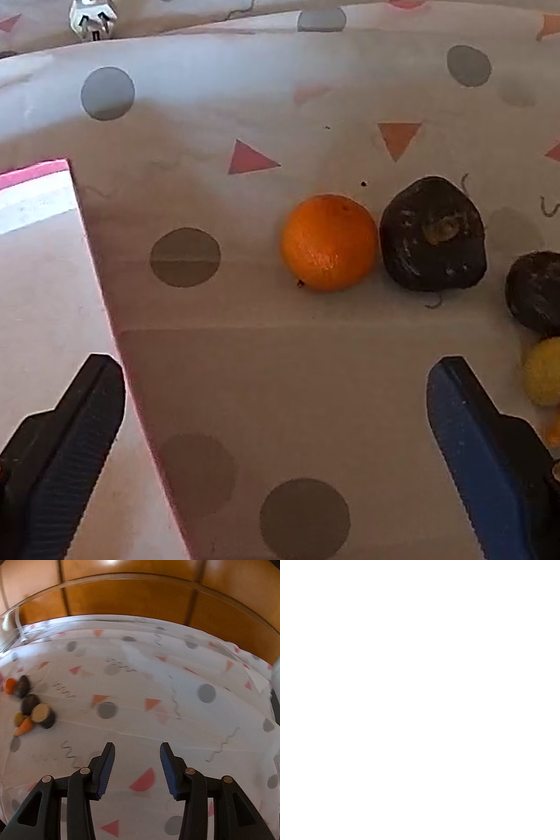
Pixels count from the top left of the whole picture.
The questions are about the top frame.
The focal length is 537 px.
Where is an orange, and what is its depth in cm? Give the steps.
Pixel: (329, 243)
Opposite edges: (329, 193), (329, 292)
Span in pixels = 292 − 193 = 99 px
True span ≈ 3.9 cm
Distance from the camera = focal length × true span / span in pixels = 537 × 3.9 / 99 = 21.2 cm
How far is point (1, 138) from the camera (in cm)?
27.6
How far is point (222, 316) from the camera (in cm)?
21.3
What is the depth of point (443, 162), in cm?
27.4
